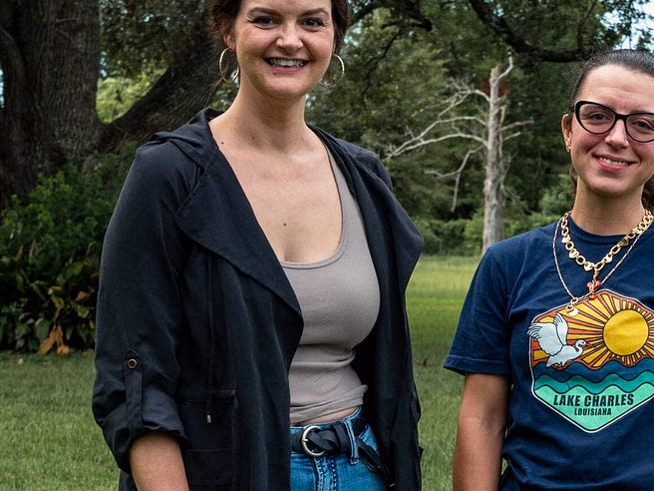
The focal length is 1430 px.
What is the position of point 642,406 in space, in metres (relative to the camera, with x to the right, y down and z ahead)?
(0.55, 0.28, 2.45)

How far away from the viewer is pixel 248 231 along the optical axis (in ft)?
7.49

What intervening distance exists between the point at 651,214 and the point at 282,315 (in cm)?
84

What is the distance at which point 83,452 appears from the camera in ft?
29.7

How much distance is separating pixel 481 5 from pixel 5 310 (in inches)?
258

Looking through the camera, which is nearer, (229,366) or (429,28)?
(229,366)

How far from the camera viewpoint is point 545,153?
56.5m

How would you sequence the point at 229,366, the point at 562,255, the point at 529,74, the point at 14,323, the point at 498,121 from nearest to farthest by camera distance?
the point at 229,366
the point at 562,255
the point at 14,323
the point at 529,74
the point at 498,121

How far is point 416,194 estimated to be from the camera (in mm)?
51529

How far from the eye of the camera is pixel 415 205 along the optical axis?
52.0 metres

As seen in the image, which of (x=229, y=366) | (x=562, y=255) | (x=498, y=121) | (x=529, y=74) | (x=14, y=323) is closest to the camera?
(x=229, y=366)

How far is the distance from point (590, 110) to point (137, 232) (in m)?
0.88

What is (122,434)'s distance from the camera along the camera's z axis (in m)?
2.18

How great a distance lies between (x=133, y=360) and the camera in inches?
86.8

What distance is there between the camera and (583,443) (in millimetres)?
2447

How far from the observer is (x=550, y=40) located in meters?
18.1

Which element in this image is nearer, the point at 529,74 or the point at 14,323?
the point at 14,323

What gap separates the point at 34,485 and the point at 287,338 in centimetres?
598

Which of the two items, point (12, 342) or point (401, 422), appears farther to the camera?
point (12, 342)

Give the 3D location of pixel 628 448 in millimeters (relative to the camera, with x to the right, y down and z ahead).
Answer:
(524, 353, 2438)

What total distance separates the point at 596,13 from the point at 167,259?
15910 millimetres

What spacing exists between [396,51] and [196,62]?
11.1 metres

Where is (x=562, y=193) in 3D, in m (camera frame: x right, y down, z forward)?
(8.63, -1.93, 51.90)
